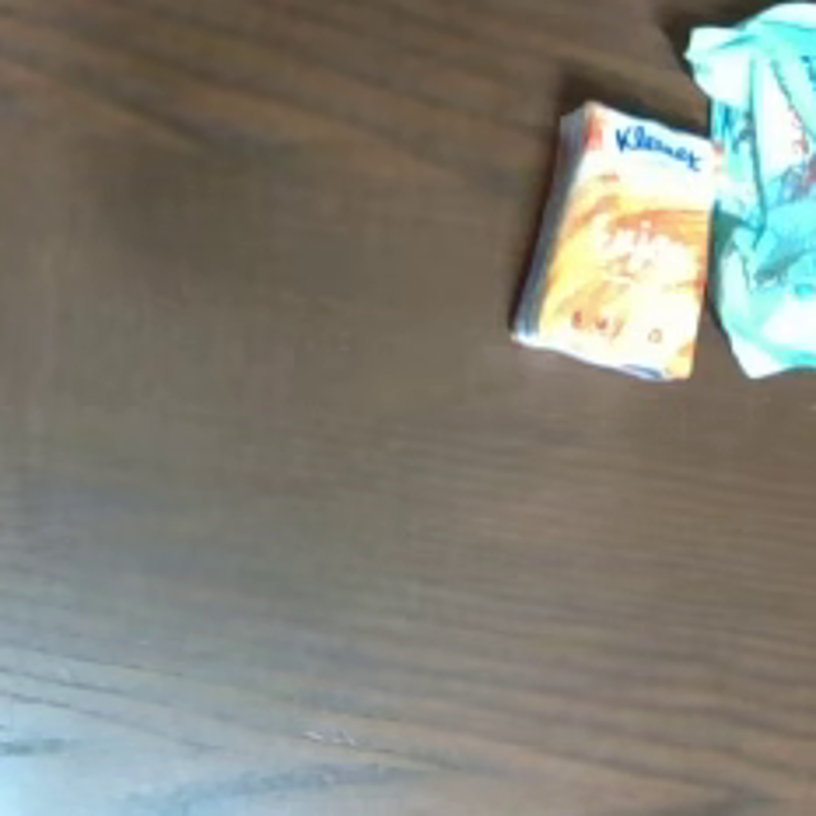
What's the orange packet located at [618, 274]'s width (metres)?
0.049 m
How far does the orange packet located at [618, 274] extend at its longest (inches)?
2.9 in
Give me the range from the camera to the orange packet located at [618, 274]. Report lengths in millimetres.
333 mm
